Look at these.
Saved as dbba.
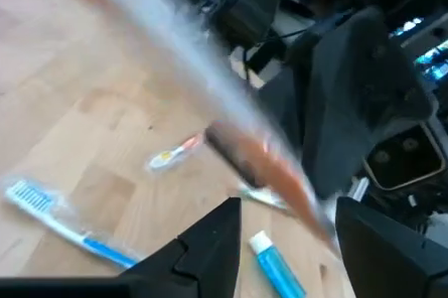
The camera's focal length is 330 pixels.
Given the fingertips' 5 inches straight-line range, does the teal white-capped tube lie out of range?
yes
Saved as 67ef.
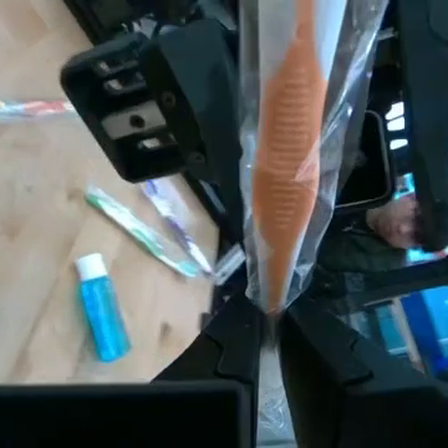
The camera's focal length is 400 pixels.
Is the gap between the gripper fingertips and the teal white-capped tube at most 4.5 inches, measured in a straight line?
no
